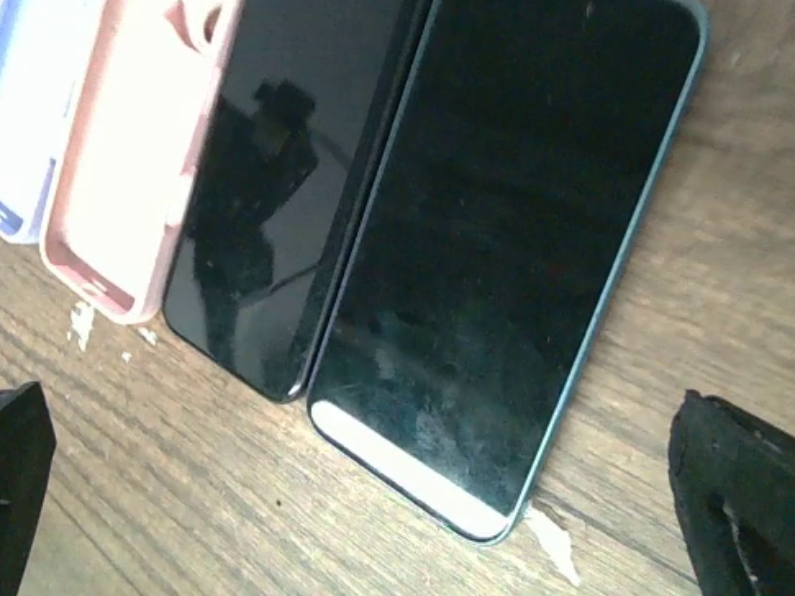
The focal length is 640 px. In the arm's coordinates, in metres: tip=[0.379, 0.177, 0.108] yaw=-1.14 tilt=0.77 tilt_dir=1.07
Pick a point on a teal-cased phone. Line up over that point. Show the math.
Teal-cased phone: pixel (512, 221)
Going straight down, the gripper lands at: (522, 381)
Gap right in the picture ≈ 0.000 m
Gap up in the picture ≈ 0.040 m
Picture right, in the arm's axes = (cos(yaw), sin(yaw)) = (cos(-1.14), sin(-1.14)) = (0.418, -0.909)
Picture up, in the arm's axes = (-sin(yaw), cos(yaw)) = (0.909, 0.418)
Move = gap right · picture right + gap up · picture up = 0.000 · (0.418, -0.909) + 0.040 · (0.909, 0.418) = (0.036, 0.017) m
New position = tip + move = (0.379, 0.177) + (0.036, 0.017) = (0.415, 0.194) m
Length of the move = √(0.036² + 0.017²) = 0.040 m
Lined up to begin with (within 0.02 m)? 0.040 ≥ 0.02, so no
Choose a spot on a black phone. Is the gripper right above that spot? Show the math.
Black phone: pixel (290, 156)
Going straight down, the gripper lands at: (522, 381)
Gap right in the picture ≈ -0.073 m
Gap up in the picture ≈ 0.066 m
Picture right, in the arm's axes = (cos(yaw), sin(yaw)) = (cos(-1.14), sin(-1.14)) = (0.418, -0.909)
Picture up, in the arm's axes = (-sin(yaw), cos(yaw)) = (0.909, 0.418)
Move = gap right · picture right + gap up · picture up = -0.073 · (0.418, -0.909) + 0.066 · (0.909, 0.418) = (0.029, 0.094) m
New position = tip + move = (0.379, 0.177) + (0.029, 0.094) = (0.408, 0.271) m
Length of the move = √(0.029² + 0.094²) = 0.098 m
Lined up (within 0.02 m)? 0.098 ≥ 0.02, so no
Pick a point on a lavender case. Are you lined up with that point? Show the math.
Lavender case: pixel (20, 90)
Going straight down, the gripper lands at: (522, 381)
Gap right in the picture ≈ -0.239 m
Gap up in the picture ≈ 0.117 m
Picture right, in the arm's axes = (cos(yaw), sin(yaw)) = (cos(-1.14), sin(-1.14)) = (0.418, -0.909)
Picture up, in the arm's axes = (-sin(yaw), cos(yaw)) = (0.909, 0.418)
Move = gap right · picture right + gap up · picture up = -0.239 · (0.418, -0.909) + 0.117 · (0.909, 0.418) = (0.006, 0.266) m
New position = tip + move = (0.379, 0.177) + (0.006, 0.266) = (0.385, 0.443) m
Length of the move = √(0.006² + 0.266²) = 0.266 m
Lined up (within 0.02 m)? 0.266 ≥ 0.02, so no
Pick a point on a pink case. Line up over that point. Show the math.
Pink case: pixel (143, 123)
Going straight down, the gripper lands at: (522, 381)
Gap right in the picture ≈ -0.150 m
Gap up in the picture ≈ 0.089 m
Picture right, in the arm's axes = (cos(yaw), sin(yaw)) = (cos(-1.14), sin(-1.14)) = (0.418, -0.909)
Picture up, in the arm's axes = (-sin(yaw), cos(yaw)) = (0.909, 0.418)
Move = gap right · picture right + gap up · picture up = -0.150 · (0.418, -0.909) + 0.089 · (0.909, 0.418) = (0.018, 0.174) m
New position = tip + move = (0.379, 0.177) + (0.018, 0.174) = (0.397, 0.351) m
Length of the move = √(0.018² + 0.174²) = 0.175 m
Lined up to begin with (within 0.02 m)? 0.175 ≥ 0.02, so no
